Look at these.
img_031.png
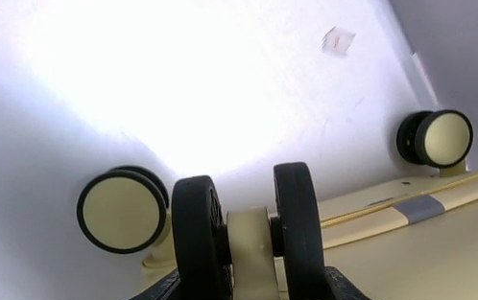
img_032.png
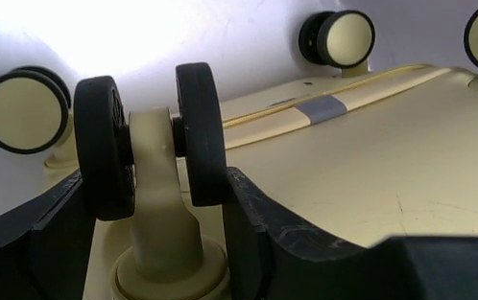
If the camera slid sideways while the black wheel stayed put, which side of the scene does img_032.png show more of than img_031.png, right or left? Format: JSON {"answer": "right"}
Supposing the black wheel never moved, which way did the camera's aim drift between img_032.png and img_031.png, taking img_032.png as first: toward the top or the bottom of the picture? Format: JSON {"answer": "the top"}
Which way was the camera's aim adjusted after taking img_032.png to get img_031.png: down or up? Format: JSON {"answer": "up"}
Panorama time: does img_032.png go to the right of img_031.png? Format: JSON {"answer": "yes"}
